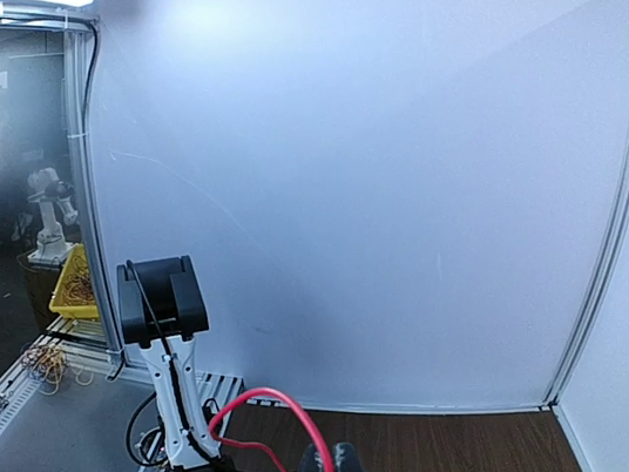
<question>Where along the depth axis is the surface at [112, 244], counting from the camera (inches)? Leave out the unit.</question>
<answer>28.5</answer>
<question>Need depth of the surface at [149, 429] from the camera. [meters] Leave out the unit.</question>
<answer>0.663</answer>
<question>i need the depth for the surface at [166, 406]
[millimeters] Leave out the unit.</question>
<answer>384</answer>
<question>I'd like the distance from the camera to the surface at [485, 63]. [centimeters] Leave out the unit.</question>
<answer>54.7</answer>
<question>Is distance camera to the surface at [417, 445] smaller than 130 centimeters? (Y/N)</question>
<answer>Y</answer>
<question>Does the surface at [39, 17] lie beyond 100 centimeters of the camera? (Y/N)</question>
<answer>N</answer>
